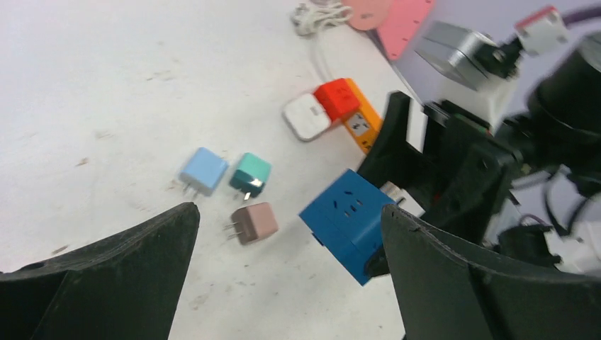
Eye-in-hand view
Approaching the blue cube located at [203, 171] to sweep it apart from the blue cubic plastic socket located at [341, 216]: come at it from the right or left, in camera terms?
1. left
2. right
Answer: 2
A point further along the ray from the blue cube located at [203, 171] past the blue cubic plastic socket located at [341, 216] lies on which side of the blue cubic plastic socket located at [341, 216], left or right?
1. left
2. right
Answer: 2
